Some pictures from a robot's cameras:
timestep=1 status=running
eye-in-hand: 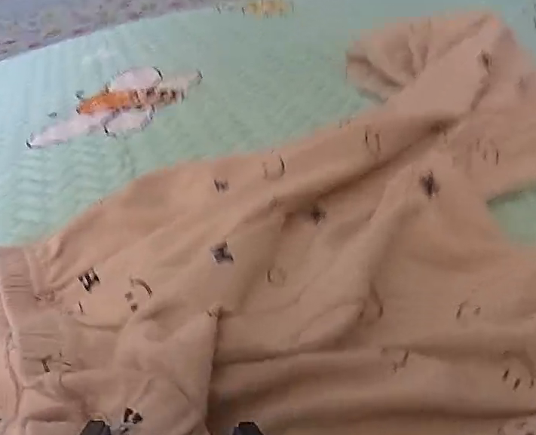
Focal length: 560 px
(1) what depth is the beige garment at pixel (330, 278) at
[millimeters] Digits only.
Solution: 218
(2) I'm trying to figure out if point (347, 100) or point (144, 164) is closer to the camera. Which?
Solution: point (144, 164)
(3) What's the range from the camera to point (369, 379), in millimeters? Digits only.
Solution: 171
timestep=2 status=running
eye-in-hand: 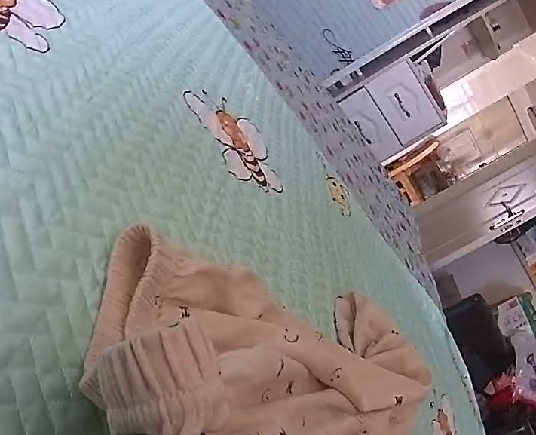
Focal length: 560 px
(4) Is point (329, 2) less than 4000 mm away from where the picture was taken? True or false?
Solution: true
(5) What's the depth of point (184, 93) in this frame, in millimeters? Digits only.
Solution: 556
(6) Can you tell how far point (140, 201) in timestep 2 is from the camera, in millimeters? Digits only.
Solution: 363
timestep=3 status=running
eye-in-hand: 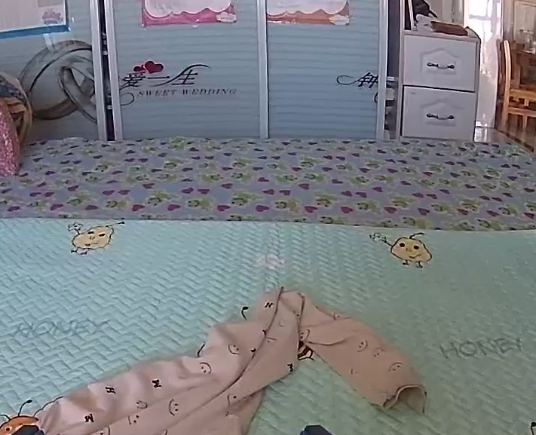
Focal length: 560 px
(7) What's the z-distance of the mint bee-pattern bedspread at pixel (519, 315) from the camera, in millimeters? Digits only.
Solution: 777
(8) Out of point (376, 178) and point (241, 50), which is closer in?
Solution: point (376, 178)
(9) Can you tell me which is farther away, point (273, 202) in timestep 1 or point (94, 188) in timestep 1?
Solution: point (94, 188) in timestep 1
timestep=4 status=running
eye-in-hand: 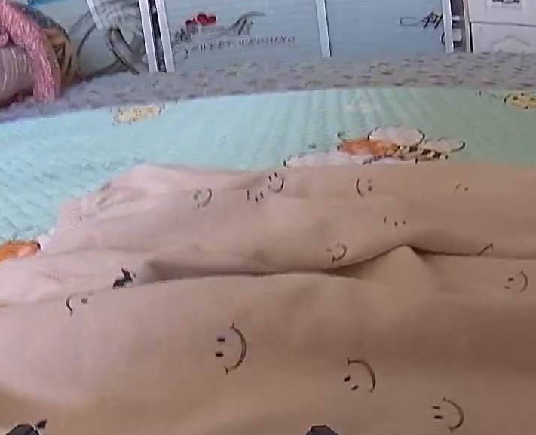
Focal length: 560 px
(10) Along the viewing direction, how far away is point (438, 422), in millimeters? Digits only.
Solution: 161
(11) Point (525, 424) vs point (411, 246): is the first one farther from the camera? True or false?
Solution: false
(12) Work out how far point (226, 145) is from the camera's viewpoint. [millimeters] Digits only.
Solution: 568
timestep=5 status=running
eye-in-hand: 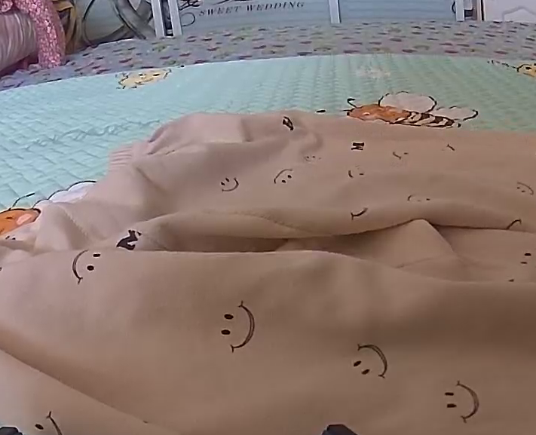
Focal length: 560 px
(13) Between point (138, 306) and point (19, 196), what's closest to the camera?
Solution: point (138, 306)
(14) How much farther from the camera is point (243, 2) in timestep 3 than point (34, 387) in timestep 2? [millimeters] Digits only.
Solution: 2177
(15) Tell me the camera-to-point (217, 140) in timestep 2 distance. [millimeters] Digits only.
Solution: 571
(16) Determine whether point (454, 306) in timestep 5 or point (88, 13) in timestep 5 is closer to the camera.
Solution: point (454, 306) in timestep 5
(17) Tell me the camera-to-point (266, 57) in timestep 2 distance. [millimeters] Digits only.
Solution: 1159
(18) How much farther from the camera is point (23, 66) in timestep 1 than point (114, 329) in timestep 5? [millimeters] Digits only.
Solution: 547
